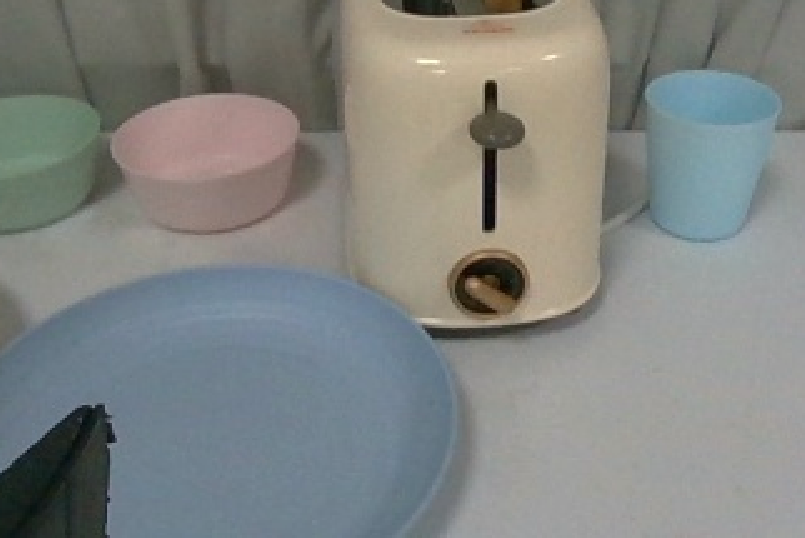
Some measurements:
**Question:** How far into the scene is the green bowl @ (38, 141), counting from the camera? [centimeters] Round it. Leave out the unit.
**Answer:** 68

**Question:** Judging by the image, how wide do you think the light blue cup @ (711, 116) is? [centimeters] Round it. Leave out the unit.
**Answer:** 7

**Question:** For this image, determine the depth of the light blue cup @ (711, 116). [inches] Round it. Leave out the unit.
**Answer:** 24

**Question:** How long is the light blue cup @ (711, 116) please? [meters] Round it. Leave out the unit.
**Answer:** 0.10

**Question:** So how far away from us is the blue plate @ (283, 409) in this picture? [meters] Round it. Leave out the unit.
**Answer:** 0.47

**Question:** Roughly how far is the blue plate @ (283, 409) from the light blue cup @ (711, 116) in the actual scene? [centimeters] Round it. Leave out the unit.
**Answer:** 32

